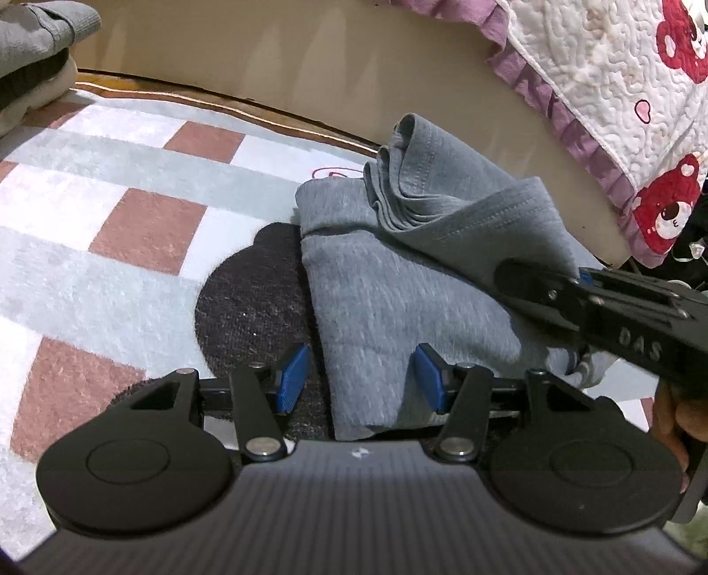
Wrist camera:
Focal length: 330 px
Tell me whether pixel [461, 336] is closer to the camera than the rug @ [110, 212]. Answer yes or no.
Yes
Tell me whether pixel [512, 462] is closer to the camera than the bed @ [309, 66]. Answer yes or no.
Yes
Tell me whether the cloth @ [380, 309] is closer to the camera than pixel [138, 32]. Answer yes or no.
Yes
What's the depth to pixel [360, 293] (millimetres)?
Depth: 162 mm.
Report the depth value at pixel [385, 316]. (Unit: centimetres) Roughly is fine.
It's about 16 cm away.
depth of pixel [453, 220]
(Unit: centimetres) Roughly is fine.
Depth: 16 cm.
